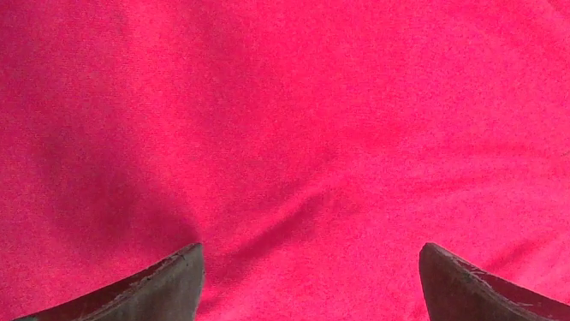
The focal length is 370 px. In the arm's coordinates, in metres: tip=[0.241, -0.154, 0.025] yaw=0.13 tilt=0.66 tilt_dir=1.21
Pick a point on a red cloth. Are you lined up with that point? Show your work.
Red cloth: pixel (312, 134)
Spot straight below the gripper: (295, 236)
Offset right in the image ~ 0.008 m
Offset up in the image ~ 0.045 m
Image right, in the arm's axes = (cos(yaw), sin(yaw)) = (cos(0.13), sin(0.13)) = (0.992, 0.130)
Image up, in the arm's axes = (-sin(yaw), cos(yaw)) = (-0.130, 0.992)
Move = offset right * image right + offset up * image up = 0.008 * (0.992, 0.130) + 0.045 * (-0.130, 0.992) = (0.002, 0.046) m
Target = tip + move = (0.241, -0.154) + (0.002, 0.046) = (0.243, -0.108) m
Distance to move = sqrt(0.002**2 + 0.046**2) = 0.046 m
Lined up (within 0.02 m)? 0.046 >= 0.02, so no
